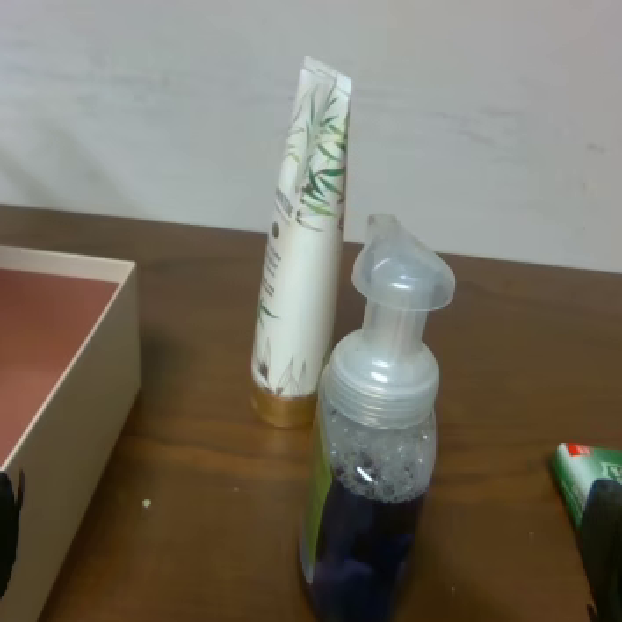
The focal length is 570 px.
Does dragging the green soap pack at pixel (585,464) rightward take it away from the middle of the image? yes
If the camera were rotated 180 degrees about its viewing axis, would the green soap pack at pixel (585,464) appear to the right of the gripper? no
